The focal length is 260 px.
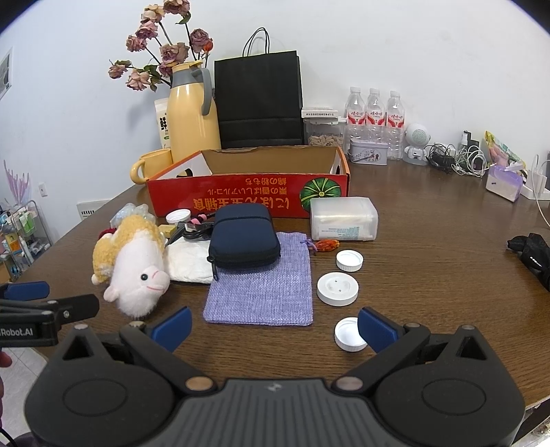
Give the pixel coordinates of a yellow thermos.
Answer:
(193, 117)

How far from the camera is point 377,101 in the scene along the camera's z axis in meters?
0.65

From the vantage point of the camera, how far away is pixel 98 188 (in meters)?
1.02

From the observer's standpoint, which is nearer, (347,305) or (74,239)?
(347,305)

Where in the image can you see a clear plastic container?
(344, 219)

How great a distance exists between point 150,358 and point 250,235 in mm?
199

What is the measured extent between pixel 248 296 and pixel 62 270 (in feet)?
1.05

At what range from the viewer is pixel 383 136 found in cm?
67.2

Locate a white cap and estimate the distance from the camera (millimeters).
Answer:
(349, 335), 189 millimeters

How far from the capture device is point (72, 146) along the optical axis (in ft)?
2.99

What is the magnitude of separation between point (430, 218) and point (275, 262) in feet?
0.93

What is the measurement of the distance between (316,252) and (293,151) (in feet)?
1.04

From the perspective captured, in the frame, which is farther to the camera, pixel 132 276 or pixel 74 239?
pixel 74 239

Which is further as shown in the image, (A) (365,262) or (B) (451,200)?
(B) (451,200)

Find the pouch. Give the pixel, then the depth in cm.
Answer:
(261,292), 23.9 cm

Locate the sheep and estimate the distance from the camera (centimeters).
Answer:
(134,261), 21.7 centimeters

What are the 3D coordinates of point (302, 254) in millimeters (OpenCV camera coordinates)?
(29, 7, 279)

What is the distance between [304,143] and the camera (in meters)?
0.69

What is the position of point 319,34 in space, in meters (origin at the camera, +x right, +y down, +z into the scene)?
(0.136, -0.658, 0.573)

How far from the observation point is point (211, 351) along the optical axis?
19.3cm

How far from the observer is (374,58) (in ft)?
1.92

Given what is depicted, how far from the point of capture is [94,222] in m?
0.44
